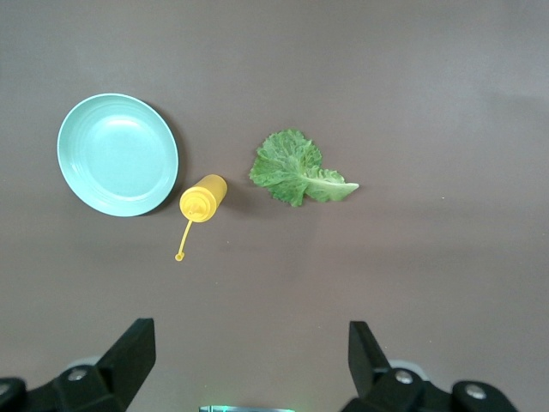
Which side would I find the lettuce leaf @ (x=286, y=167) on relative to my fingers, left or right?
right
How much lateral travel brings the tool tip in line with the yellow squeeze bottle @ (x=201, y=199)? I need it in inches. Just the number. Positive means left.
+3.2
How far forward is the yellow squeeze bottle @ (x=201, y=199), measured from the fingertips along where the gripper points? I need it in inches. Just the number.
10.4
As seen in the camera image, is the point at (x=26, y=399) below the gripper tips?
yes
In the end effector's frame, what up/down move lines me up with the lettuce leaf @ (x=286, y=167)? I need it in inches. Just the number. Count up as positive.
+3.1
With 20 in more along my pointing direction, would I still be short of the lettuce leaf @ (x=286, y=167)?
no
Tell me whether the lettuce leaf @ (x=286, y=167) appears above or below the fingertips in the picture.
above
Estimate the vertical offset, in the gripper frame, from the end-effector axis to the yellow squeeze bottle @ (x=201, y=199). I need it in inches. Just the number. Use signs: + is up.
+1.6
